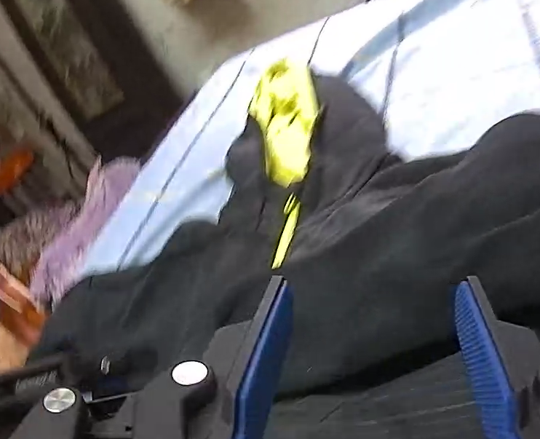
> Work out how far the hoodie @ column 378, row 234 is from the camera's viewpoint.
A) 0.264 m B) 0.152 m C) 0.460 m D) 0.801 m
A
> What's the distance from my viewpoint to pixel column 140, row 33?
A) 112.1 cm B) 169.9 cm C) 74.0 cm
B
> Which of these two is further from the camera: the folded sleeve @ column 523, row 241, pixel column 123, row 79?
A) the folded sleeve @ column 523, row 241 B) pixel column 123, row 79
B
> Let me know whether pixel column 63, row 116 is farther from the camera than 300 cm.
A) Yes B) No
B
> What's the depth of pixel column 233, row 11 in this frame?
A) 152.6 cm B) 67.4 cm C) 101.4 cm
A
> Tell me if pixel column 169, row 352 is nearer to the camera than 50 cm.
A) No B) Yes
B
